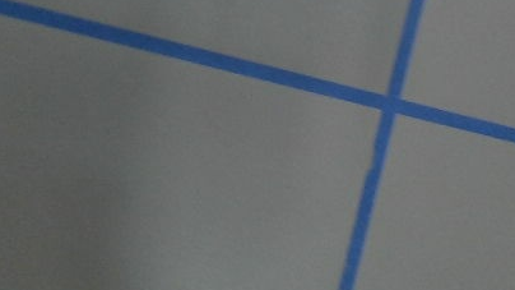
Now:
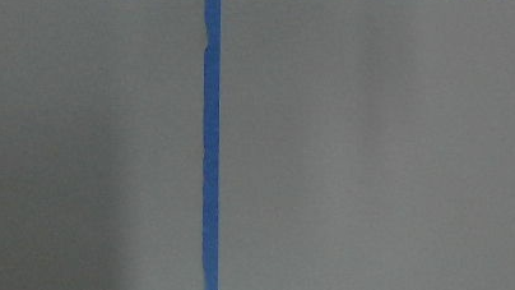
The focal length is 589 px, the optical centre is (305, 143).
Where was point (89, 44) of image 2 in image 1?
[274, 147]
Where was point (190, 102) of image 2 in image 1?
[353, 220]
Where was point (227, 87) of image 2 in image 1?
[389, 212]
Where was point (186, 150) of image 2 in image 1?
[340, 264]
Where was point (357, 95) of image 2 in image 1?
[502, 242]
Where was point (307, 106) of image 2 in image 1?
[456, 244]
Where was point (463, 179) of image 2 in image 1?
out of view
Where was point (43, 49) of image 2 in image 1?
[232, 143]
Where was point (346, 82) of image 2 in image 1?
[495, 228]
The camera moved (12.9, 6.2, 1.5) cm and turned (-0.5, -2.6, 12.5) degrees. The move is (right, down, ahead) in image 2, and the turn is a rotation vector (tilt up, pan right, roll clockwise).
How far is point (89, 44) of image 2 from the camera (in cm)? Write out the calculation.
Same point in image 1: (274, 147)
Lens distortion: small
Corrected for the turn = (274, 147) rotated by (0.5, 2.6, -12.5) degrees = (302, 146)
Parallax in x = 302 - 89 = 213 px
Pixels from centre = 302 - 305 = -3 px
Depth = (focal length * move right - pixels from centre * move ahead) / parallax = (589 * 12.9 - (-3) * 1.5) / 213 = (7598.1 - (-4.5)) / 213 = 7602.6 / 213 = 35.7 cm
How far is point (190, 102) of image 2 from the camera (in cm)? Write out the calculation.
Same point in image 1: (353, 220)
Lens distortion: small
Corrected for the turn = (353, 220) rotated by (0.5, 2.6, -12.5) degrees = (395, 200)
Parallax in x = 395 - 190 = 205 px
Pixels from centre = 395 - 305 = 90 px
Depth = (focal length * move right - pixels from centre * move ahead) / parallax = (589 * 12.9 - 90 * 1.5) / 205 = (7598.1 - 135) / 205 = 7463.1 / 205 = 36.4 cm
